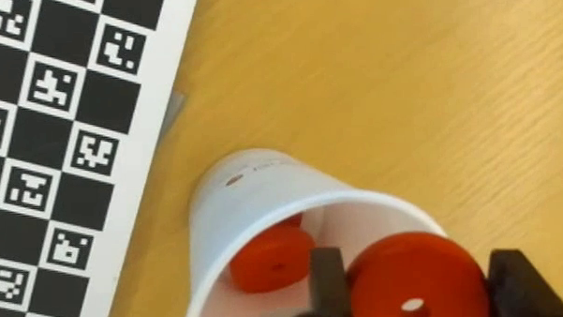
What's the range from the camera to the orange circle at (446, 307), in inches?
6.4

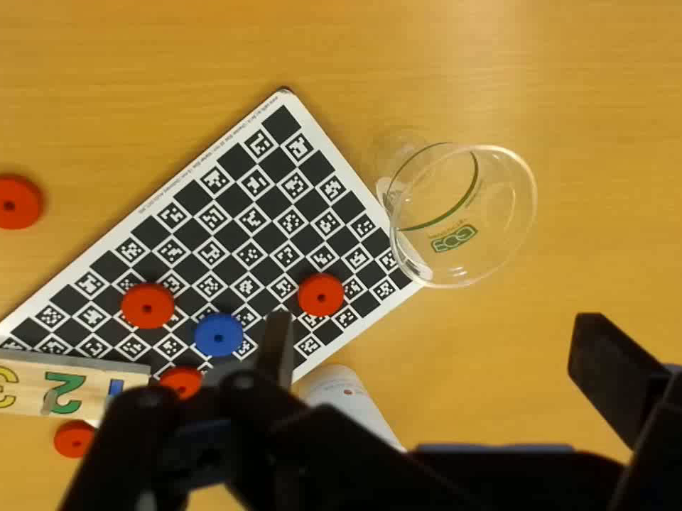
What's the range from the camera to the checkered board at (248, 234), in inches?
15.2

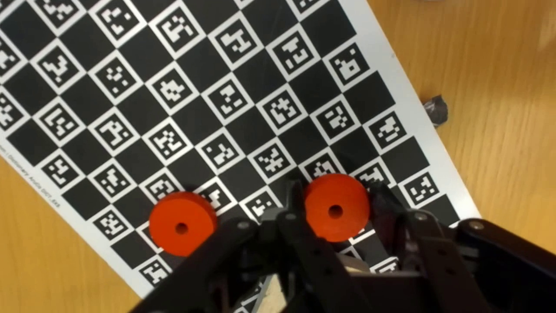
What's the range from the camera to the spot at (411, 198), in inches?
7.1

